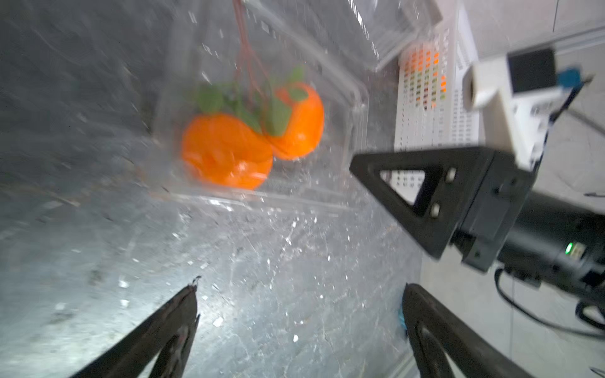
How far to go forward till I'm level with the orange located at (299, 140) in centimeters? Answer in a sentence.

The fingertips would draw even with the orange located at (299, 140) after a forward move of 9.5 cm.

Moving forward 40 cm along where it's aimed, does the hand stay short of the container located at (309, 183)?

no

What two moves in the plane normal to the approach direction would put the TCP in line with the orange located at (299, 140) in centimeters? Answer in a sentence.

Relative to where the gripper currently aims, the orange located at (299, 140) lies 0.1 cm to the left and 4.0 cm up.

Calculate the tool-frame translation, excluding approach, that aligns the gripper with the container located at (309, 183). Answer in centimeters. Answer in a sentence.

In the gripper frame, pointing the fingers straight at the container located at (309, 183) calls for a shift of 1.1 cm to the right and 3.3 cm down.

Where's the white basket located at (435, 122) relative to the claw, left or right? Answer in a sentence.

In this image, the white basket located at (435, 122) sits on the gripper's right.

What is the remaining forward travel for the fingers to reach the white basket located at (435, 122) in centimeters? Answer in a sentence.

Moving straight along its axis, the tool tip reaches the level of the white basket located at (435, 122) after 28.8 cm.

